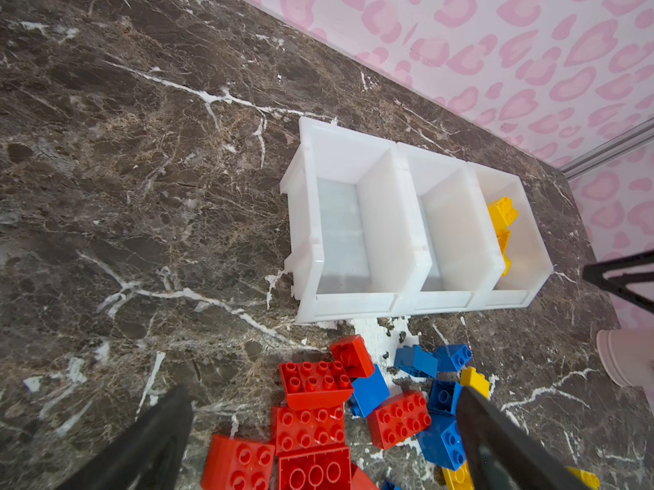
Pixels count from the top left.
straight-line distance the surface at (358, 444) to the surface at (424, 438): 76 mm
measured depth of the surface at (122, 206): 244 mm
line length the surface at (122, 206) to the surface at (541, 101): 766 mm
the surface at (541, 101) depth value: 587 mm
spatial distance the surface at (217, 376) to the surface at (379, 453): 175 mm
depth at the surface at (424, 438): 289 mm
depth of the surface at (359, 287): 326 mm
